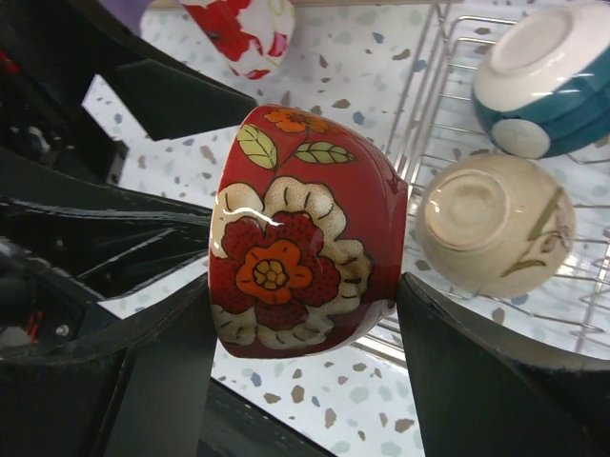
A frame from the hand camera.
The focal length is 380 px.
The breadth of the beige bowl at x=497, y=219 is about 10.7 cm.
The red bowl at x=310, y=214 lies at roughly 12.3 cm from the camera.
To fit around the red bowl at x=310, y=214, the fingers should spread 6.8 cm.
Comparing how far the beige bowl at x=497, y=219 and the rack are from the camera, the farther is the rack.
